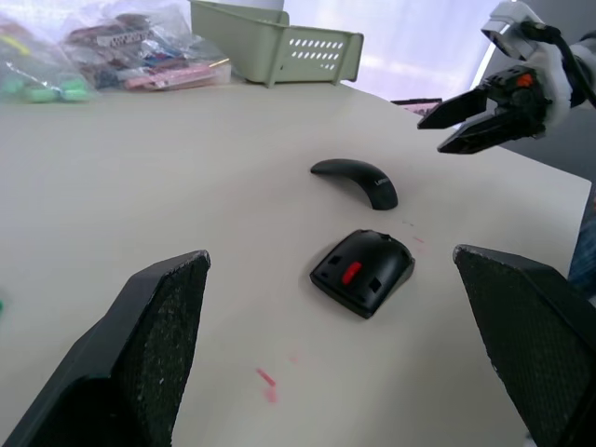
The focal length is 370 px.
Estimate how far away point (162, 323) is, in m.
0.071
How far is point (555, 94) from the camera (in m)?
0.313
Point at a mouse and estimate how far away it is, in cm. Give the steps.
Location: (369, 264)
Endpoints: (338, 245), (389, 294)
Size in pixels = √((389 - 338)² + (294 - 245)²) = 71 px
Physical size ≈ 5.4 cm
Depth = focal length · physical size / size in pixels = 370 · 5.4 / 71 = 28.1 cm
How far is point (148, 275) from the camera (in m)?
0.078
